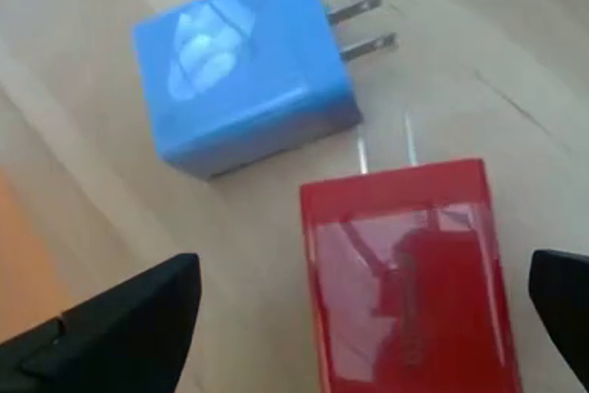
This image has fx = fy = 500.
Q: Could you tell me how far to the left or right the lavender-blue plug block at x=244, y=62 is from the fingers? Measure in inches. Tell me briefly.
A: Just about 1.2 inches to the left.
Q: What's the sideways correction so the jaws line up with the red plug block at x=411, y=284? Measure in inches. Tell me briefly.
A: For the red plug block at x=411, y=284: 0.4 inches to the right.
Q: How far should the end effector advance along its axis to be level with the lavender-blue plug block at x=244, y=62? Measure in inches. Tell me briefly.
A: The lavender-blue plug block at x=244, y=62: 1.6 inches.
Q: Say whether I should move up or down, in my camera's view, to point at the lavender-blue plug block at x=244, y=62. Tell me briefly.
A: Looks like up.
